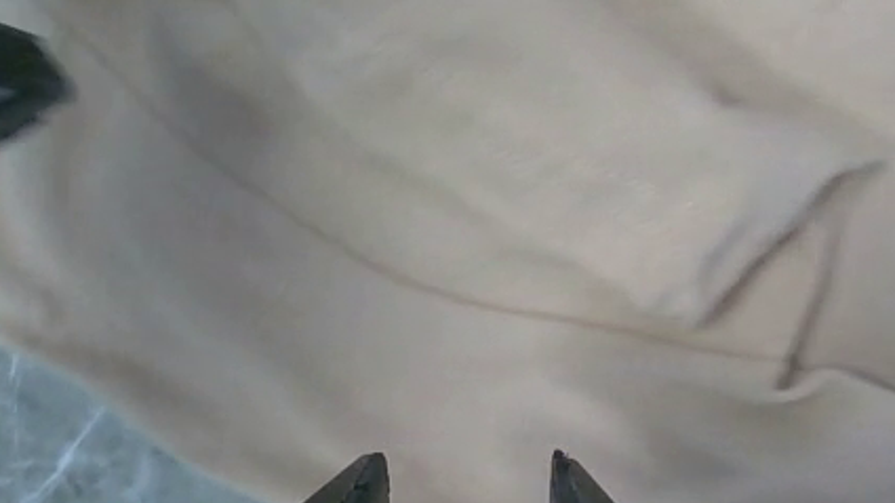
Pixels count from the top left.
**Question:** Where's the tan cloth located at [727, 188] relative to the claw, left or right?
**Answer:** right

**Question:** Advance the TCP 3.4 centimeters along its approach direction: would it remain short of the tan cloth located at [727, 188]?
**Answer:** yep

